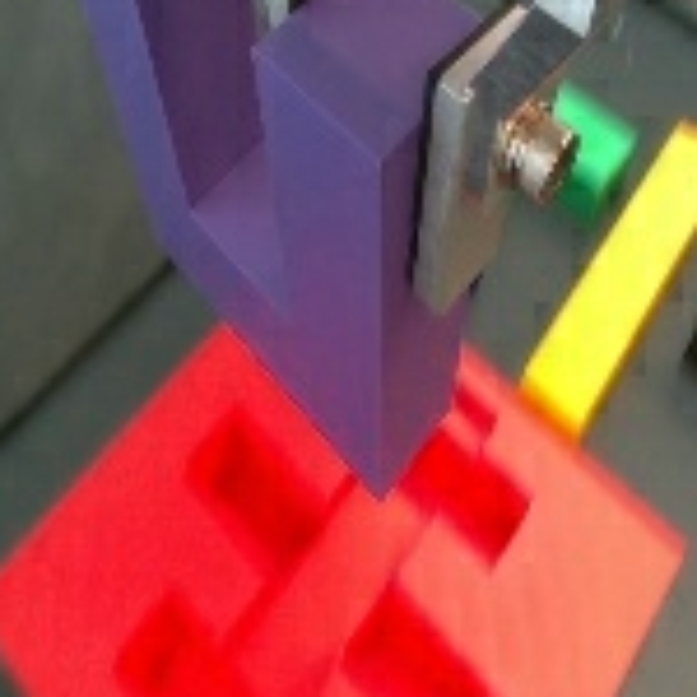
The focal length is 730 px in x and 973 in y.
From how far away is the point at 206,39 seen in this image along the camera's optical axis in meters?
0.179

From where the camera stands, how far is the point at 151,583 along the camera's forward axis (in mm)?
326

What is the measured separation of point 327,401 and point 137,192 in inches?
12.08

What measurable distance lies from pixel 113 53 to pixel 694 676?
1.124 feet

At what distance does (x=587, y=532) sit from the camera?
338 mm

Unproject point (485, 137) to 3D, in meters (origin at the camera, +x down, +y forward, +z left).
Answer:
(-0.025, 0.115, -0.022)

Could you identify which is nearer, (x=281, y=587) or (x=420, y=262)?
(x=420, y=262)

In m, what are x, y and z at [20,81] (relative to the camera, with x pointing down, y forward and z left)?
(-0.116, 0.414, 0.189)

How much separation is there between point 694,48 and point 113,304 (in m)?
0.463

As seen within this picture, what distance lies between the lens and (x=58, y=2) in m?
0.421

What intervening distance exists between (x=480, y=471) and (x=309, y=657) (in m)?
0.110

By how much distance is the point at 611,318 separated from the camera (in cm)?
41.2

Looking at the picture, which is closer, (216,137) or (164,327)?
(216,137)

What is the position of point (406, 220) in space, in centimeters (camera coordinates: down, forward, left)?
(-1.7, 13.3, -1.1)

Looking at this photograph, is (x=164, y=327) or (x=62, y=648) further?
(x=164, y=327)

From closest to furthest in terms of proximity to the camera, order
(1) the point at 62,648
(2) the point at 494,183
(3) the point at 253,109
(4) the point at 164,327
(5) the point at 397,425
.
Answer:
(2) the point at 494,183, (5) the point at 397,425, (3) the point at 253,109, (1) the point at 62,648, (4) the point at 164,327

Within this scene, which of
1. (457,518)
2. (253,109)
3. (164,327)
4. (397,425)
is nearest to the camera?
(397,425)

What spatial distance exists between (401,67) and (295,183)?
28 millimetres

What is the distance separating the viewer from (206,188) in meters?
0.203

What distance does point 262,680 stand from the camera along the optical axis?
1.040 feet

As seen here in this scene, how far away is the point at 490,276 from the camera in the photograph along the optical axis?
473 mm

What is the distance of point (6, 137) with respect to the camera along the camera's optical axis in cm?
41.2

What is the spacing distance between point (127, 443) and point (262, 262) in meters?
0.190
